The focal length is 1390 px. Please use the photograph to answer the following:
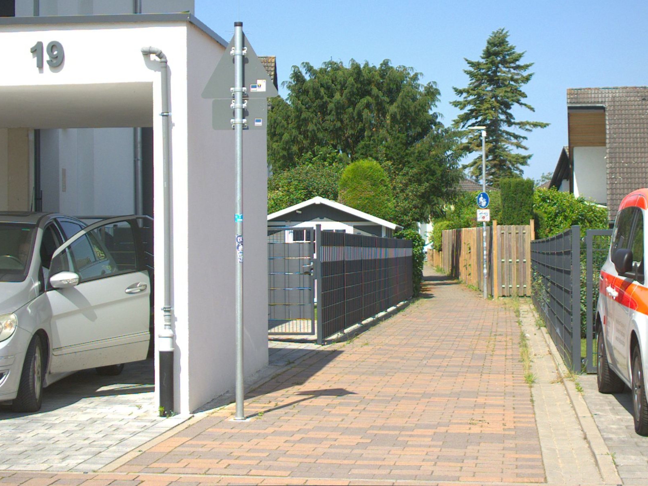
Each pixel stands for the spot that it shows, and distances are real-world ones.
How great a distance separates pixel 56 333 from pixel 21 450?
6.79ft

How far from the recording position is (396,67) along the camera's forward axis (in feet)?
153

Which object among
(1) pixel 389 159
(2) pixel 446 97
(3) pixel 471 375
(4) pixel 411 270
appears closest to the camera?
(3) pixel 471 375

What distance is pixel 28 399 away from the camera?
10452 millimetres

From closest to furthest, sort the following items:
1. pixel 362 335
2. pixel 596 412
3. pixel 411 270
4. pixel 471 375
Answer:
pixel 596 412 → pixel 471 375 → pixel 362 335 → pixel 411 270

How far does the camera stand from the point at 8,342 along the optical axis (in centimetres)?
1032

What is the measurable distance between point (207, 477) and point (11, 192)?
315 inches

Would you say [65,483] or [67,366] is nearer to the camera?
[65,483]

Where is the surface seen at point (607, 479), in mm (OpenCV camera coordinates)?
(1638, 1360, 8041)

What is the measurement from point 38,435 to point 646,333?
13.8 feet

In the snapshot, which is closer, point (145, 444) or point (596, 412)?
point (145, 444)

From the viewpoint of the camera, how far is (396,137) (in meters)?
46.0

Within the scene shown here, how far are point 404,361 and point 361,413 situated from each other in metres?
4.97

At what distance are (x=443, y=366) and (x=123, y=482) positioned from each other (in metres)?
8.21

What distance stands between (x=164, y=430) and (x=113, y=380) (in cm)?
326

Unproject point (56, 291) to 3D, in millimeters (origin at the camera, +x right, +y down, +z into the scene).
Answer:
(-2289, 413, 11876)

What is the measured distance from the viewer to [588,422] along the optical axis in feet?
34.4

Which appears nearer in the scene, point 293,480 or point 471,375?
point 293,480

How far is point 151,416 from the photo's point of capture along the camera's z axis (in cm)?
1057

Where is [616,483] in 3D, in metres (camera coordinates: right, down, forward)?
(1.63, 1.34, 7.77)

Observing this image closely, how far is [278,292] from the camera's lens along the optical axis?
14791 mm

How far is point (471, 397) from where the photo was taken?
40.8 ft

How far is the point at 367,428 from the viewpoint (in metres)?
10.2
